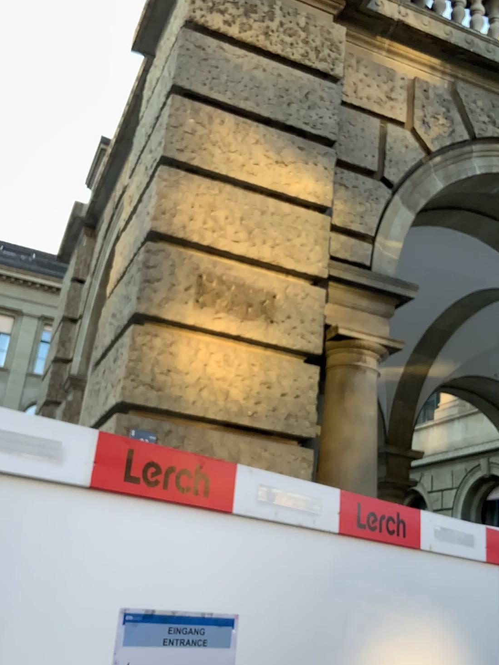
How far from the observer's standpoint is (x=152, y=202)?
434cm

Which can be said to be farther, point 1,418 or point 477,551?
point 477,551

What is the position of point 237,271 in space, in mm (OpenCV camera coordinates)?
(-70, -364, 4358)

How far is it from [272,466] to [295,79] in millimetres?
2614

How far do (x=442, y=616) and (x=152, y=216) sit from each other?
2.64 meters

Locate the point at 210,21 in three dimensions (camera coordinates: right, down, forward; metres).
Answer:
(-0.26, -2.04, 4.81)

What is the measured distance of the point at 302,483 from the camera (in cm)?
246

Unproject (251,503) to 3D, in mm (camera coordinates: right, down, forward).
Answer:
(6, 528, 2268)

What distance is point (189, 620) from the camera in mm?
2036

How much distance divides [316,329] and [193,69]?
185 centimetres

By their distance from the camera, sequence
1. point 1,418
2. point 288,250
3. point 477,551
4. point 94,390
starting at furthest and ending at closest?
point 288,250 → point 94,390 → point 477,551 → point 1,418

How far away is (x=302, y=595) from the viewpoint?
2369mm

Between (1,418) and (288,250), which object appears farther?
(288,250)

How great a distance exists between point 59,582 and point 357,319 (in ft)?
11.1

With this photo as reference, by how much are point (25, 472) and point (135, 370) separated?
2251mm

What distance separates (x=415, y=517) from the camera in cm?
286

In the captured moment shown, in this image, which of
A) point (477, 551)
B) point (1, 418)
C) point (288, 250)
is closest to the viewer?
point (1, 418)

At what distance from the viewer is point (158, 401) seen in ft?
12.9

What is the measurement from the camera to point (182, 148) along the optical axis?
4.48m

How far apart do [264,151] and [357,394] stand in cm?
166

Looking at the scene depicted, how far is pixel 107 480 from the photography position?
1.91 m

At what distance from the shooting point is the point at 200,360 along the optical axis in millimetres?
4104
